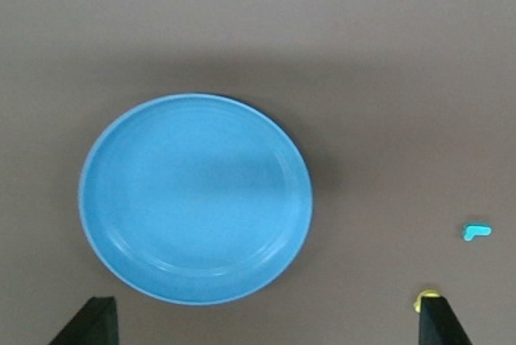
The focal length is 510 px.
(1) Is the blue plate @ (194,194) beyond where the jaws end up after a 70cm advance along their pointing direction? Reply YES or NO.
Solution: NO
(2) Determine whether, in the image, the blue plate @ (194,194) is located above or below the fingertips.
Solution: above
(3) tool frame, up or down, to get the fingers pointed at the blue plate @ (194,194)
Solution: down
